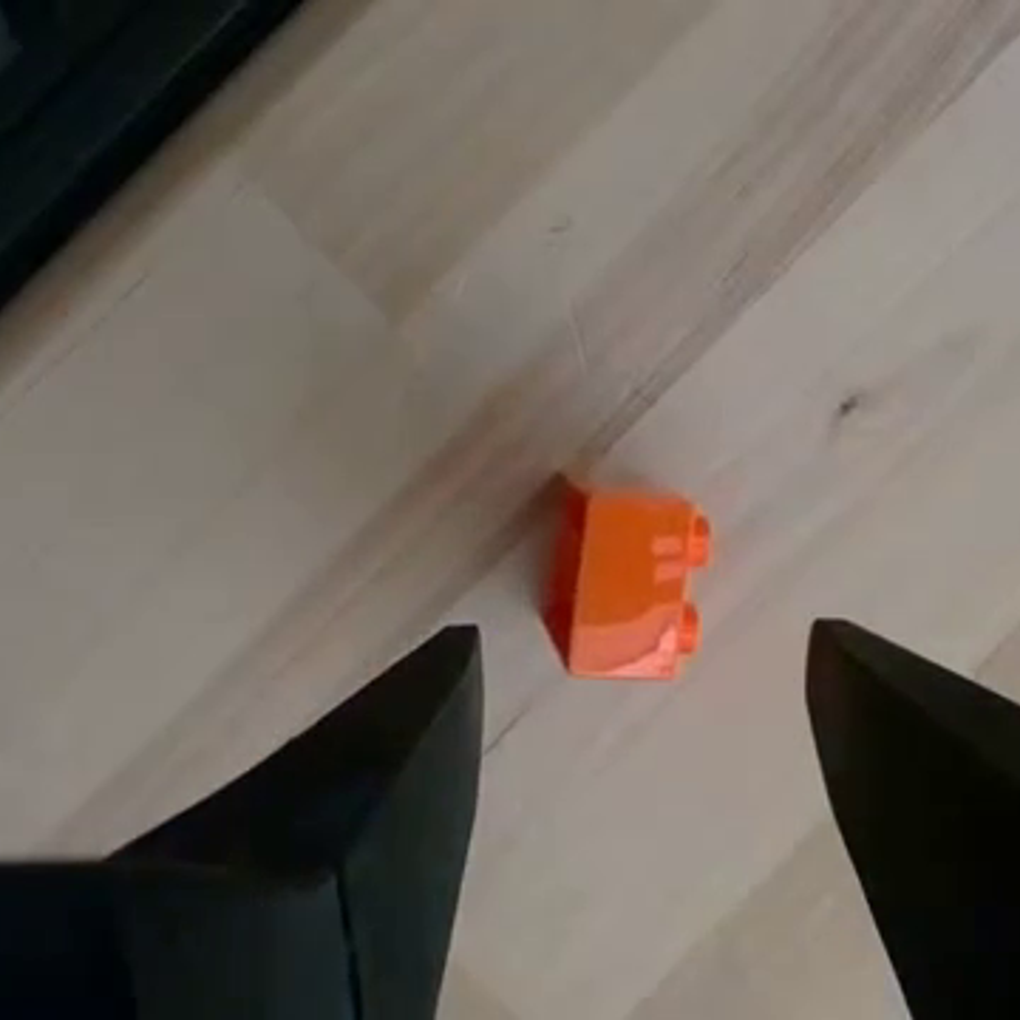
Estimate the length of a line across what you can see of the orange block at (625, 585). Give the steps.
Actual span ≈ 3.3 cm
Endpoints: (613, 679), (637, 494)
Span in the image = √((637 - 613)² + (679 - 494)²) = 187 px
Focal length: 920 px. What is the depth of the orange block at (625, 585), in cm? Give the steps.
Depth = focal length · actual span / span in the image = 920 · 3.3 / 187 = 16.2 cm
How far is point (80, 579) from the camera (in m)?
0.173
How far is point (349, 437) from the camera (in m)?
0.176
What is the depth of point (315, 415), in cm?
17.4
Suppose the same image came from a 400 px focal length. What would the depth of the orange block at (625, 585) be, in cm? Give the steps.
Depth = focal length · actual span / span in the image = 400 · 3.3 / 187 = 7.1 cm
